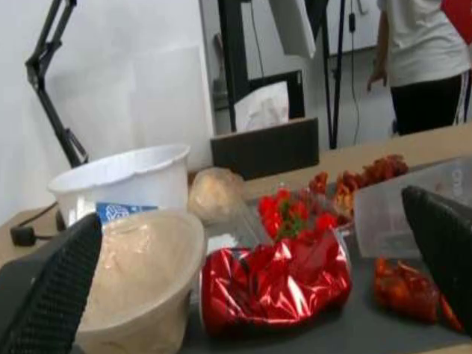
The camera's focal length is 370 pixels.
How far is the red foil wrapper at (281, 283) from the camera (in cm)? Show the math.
True size: about 12.7 cm
Opposite edges: (201, 298), (349, 271)
Apparent size = sqrt((349 - 201)^2 + (298 - 271)^2) = 150 px
Distance from the camera = focal length * true size / apparent size = 370 * 12.7 / 150 = 31.3 cm
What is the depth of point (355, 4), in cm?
251.9
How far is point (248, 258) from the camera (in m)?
0.34
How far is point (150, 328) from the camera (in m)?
0.27
